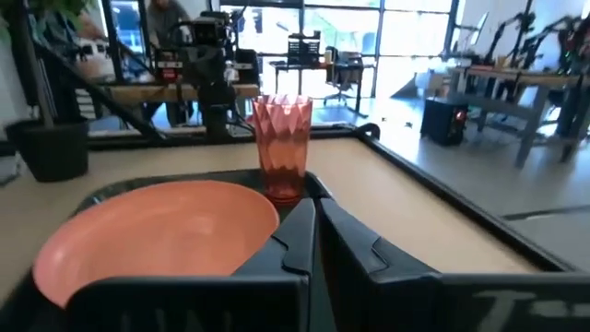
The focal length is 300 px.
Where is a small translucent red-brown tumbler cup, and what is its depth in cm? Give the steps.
Location: (281, 116)
Opposite edges: (258, 147), (306, 150)
Apparent size = sqrt((306 - 258)^2 + (150 - 147)^2) = 48 px
Real size: about 7.4 cm
Depth = focal length * real size / apparent size = 300 * 7.4 / 48 = 46.2 cm
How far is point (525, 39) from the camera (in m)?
3.780
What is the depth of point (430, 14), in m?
5.115
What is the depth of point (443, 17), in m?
5.126
